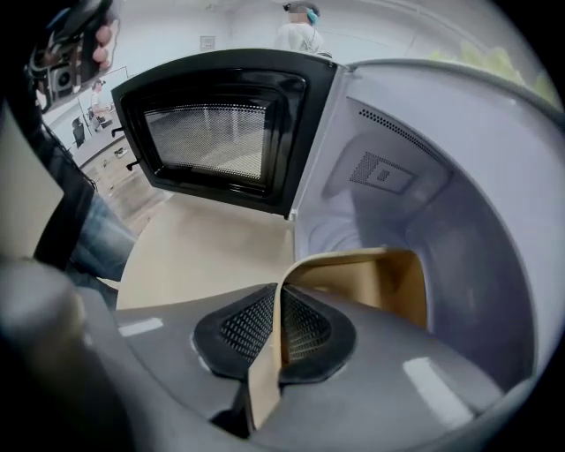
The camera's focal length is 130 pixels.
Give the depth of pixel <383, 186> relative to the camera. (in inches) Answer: ~8.6 inches
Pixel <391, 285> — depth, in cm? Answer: ~12.2 centimetres
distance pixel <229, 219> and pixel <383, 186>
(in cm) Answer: ~32.6 centimetres
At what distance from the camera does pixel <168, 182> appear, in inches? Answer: ~9.8 inches
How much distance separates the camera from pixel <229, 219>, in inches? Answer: ~11.0 inches
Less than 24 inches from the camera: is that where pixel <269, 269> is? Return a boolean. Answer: true
